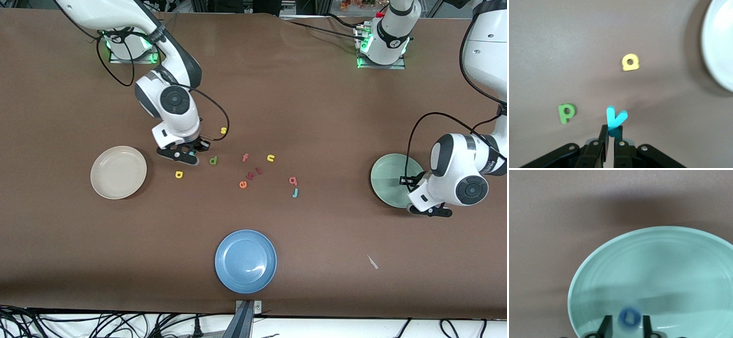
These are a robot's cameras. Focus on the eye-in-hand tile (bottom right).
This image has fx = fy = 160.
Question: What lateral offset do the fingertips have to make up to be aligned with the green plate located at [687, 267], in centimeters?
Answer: right by 6.1 centimeters

